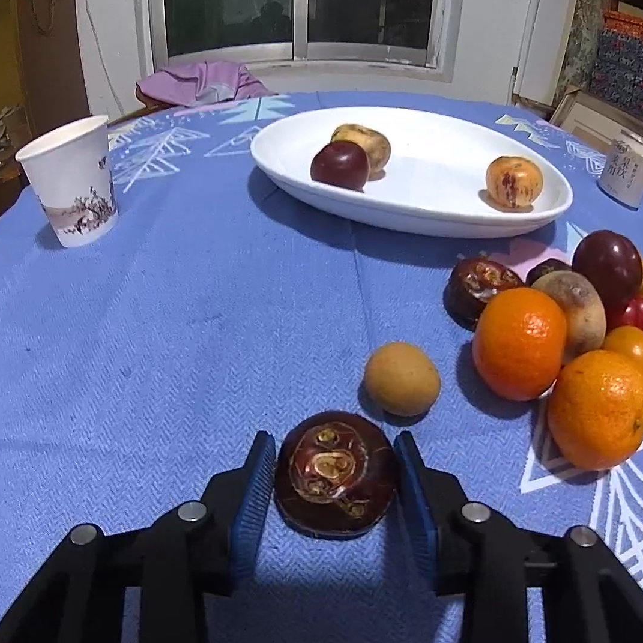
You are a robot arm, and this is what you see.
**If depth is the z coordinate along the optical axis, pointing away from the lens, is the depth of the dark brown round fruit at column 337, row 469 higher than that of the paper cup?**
no

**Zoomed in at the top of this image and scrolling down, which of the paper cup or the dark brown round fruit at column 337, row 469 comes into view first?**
the paper cup

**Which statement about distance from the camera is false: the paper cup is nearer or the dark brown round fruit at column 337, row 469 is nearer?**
the paper cup is nearer

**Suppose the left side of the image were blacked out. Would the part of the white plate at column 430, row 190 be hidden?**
no

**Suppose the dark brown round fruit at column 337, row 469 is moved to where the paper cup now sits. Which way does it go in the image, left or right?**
left

